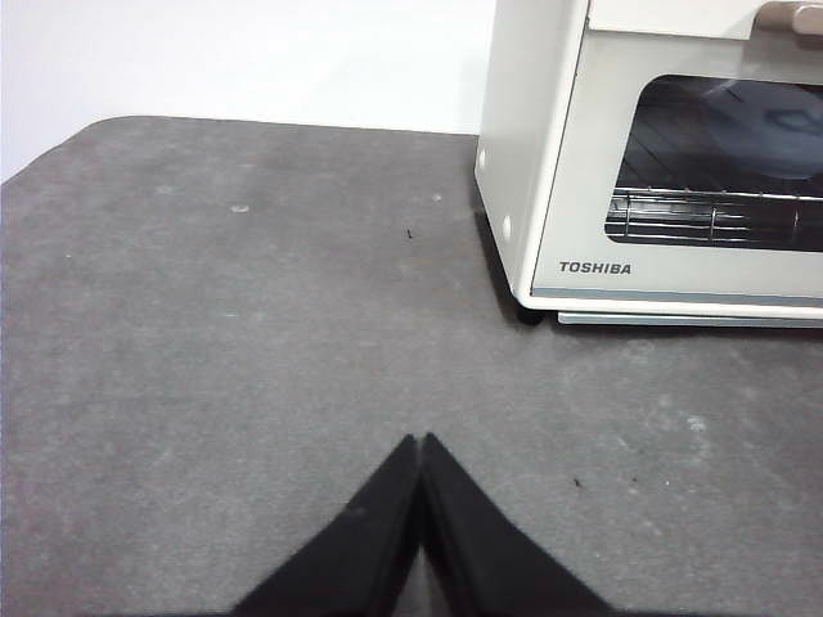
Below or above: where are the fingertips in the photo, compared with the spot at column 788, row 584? above
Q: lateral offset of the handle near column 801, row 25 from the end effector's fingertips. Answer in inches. 6.0 right
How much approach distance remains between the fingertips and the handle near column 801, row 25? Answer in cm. 15.4
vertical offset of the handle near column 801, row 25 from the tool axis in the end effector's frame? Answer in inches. 3.8 up
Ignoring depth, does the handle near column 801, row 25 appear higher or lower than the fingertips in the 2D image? higher
